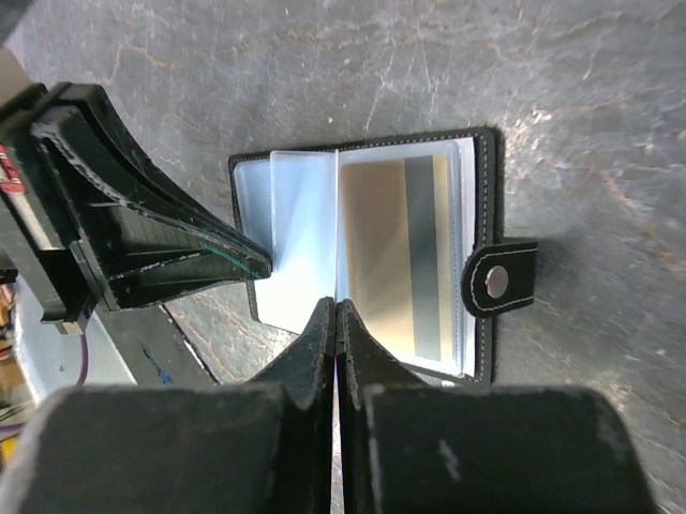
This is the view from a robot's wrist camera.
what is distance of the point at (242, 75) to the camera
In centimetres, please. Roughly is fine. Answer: Its depth is about 24 centimetres.
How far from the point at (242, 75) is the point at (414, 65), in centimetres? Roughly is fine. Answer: It's about 12 centimetres.
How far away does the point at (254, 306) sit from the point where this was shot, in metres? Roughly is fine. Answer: 0.27 metres or so.
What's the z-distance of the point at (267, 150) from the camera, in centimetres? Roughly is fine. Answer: Its depth is about 24 centimetres.
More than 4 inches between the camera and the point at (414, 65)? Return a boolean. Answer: true
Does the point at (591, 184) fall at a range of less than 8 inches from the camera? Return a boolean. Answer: true
